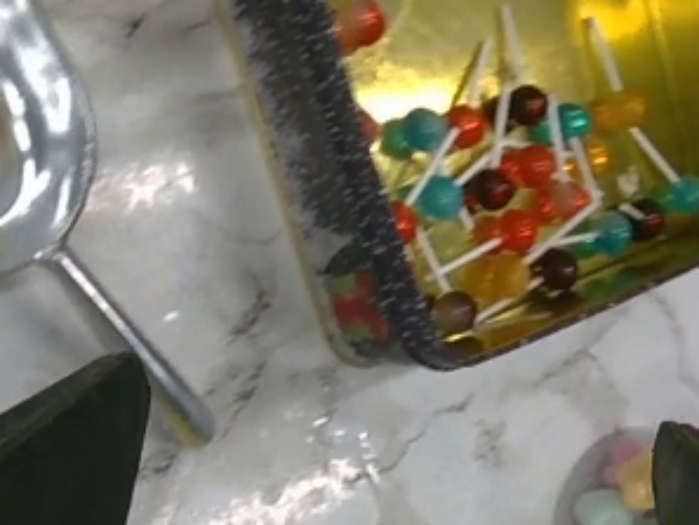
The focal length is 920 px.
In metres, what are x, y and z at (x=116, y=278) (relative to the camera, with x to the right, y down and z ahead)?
(-0.061, 0.005, 0.250)

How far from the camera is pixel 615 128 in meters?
0.327

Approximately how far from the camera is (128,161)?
0.834ft

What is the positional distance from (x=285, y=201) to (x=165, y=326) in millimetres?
50

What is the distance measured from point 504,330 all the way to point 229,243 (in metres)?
0.085

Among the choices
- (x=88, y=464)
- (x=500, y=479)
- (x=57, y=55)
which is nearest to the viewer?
(x=88, y=464)

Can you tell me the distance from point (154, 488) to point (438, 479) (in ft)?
0.302

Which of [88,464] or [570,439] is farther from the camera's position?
[570,439]

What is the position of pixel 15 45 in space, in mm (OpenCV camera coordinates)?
(-73, -47, 212)

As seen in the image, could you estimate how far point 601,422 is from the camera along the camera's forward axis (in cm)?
32.7

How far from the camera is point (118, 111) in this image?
0.255 metres

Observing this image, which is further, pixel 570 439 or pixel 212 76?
pixel 570 439

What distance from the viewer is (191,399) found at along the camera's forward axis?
0.242 m

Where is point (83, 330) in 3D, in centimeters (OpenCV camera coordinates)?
(-6.8, 1.8, 24.5)

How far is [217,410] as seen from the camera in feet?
0.852

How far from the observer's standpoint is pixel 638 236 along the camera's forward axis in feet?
1.063

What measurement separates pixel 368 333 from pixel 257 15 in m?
0.089

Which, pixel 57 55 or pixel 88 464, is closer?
pixel 88 464

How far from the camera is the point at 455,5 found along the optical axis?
30.4 cm

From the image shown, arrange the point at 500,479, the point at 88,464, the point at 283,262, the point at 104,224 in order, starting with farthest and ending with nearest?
the point at 500,479, the point at 283,262, the point at 104,224, the point at 88,464

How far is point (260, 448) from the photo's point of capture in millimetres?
264

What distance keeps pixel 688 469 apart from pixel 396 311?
4.67 inches

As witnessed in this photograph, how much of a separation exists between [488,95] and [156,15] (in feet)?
0.356
